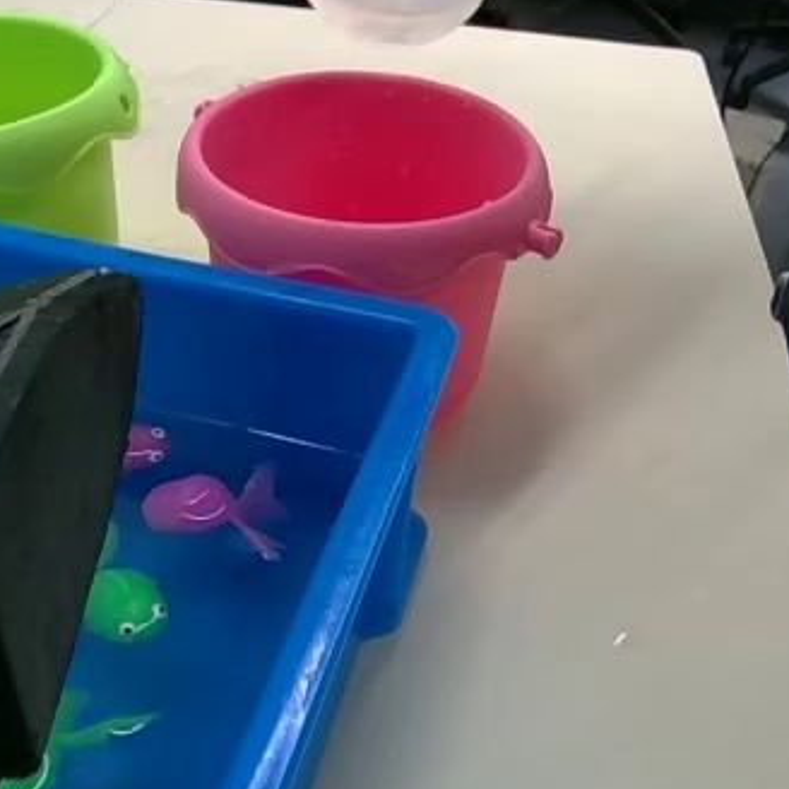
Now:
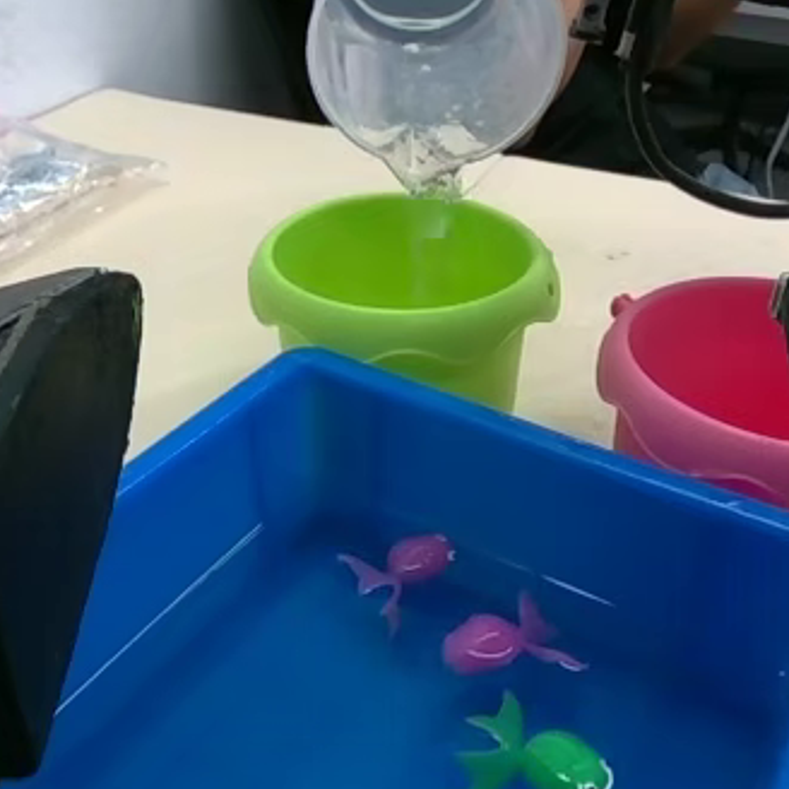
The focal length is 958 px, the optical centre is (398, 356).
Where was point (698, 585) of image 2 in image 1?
[288, 386]
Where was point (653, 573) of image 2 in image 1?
[243, 382]
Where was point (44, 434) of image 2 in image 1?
on the gripper
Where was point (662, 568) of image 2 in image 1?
[251, 375]
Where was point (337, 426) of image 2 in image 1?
out of view
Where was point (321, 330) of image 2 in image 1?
out of view
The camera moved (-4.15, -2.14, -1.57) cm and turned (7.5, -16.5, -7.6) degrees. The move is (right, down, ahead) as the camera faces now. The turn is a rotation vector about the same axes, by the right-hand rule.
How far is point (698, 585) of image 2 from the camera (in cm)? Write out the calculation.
Match in image 1: (288, 386)
Lens distortion: small
Corrected for the turn = (288, 386) rotated by (-7.5, 16.5, 7.6) degrees = (554, 517)
Disparity in x = 554 − 698 = -144 px
Pixels from centre = 554 − 398 = 156 px
Depth = (focal length × move right − pixels from centre × move ahead) ÷ disparity = (958 × (-4.15) − 156 × (-1.57)) ÷ (-144) = (-3975.7 − (-244.92)) ÷ (-144) = -3730.78 ÷ (-144) = 25.9 cm
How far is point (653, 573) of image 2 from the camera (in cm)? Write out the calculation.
Match in image 1: (243, 382)
Lens distortion: small
Corrected for the turn = (243, 382) rotated by (-7.5, 16.5, 7.6) degrees = (510, 506)
Disparity in x = 510 − 653 = -143 px
Pixels from centre = 510 − 398 = 112 px
Depth = (focal length × move right − pixels from centre × move ahead) ÷ disparity = (958 × (-4.15) − 112 × (-1.57)) ÷ (-143) = (-3975.7 − (-175.84)) ÷ (-143) = -3799.86 ÷ (-143) = 26.6 cm
